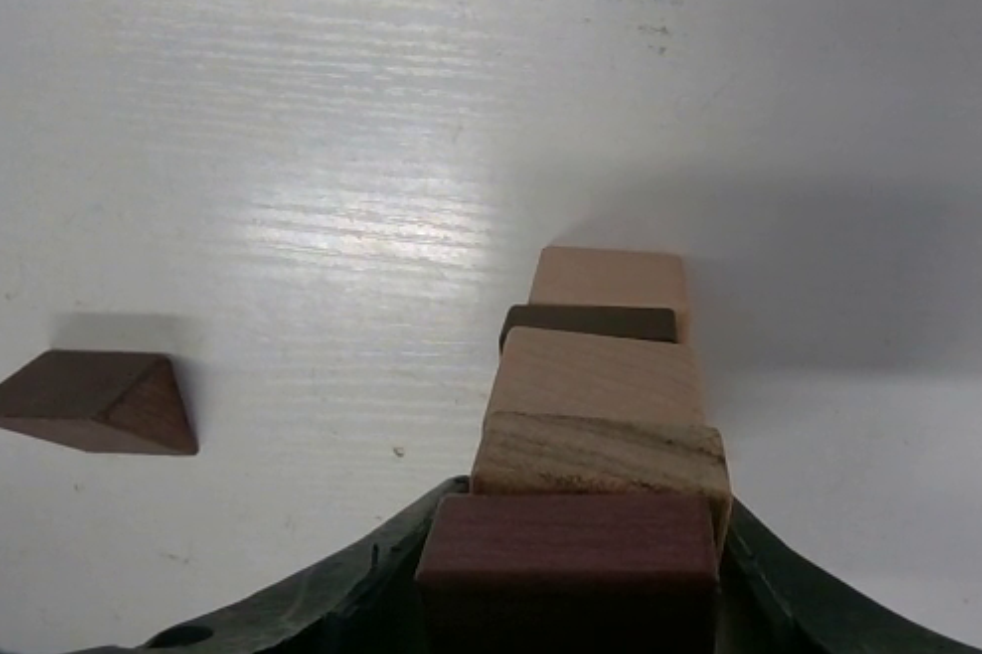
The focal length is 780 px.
Prompt: Approach-axis distance from fingertips to the dark reddish-brown block at pixel (98,402), please. Answer in a sentence.
Response: For the fingertips to be even with the dark reddish-brown block at pixel (98,402), the arm must advance 2.3 cm.

Prompt: Measure how far the tan block at pixel (529,452) is from the gripper's fingertips. Answer in a sentence.
Response: The Euclidean distance from the gripper fingertips to the tan block at pixel (529,452) is 5.7 cm.

Prompt: The dark reddish-brown block at pixel (98,402) on the left side of the tool? Yes or no?
Response: yes

